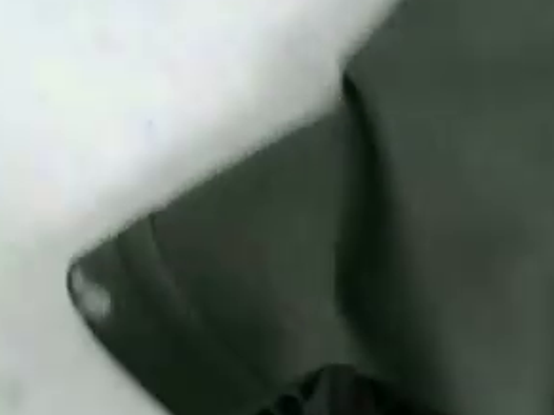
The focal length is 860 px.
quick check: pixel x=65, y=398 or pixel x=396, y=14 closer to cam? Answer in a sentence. The closer one is pixel x=396, y=14.
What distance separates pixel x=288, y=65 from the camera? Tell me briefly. Around 14 cm.
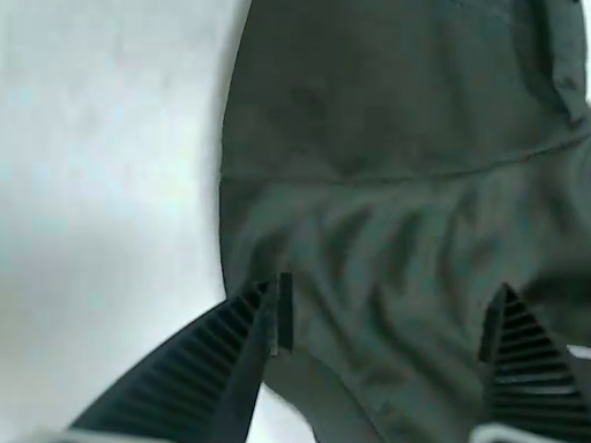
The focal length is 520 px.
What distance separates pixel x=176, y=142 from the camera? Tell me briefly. Around 19 cm.
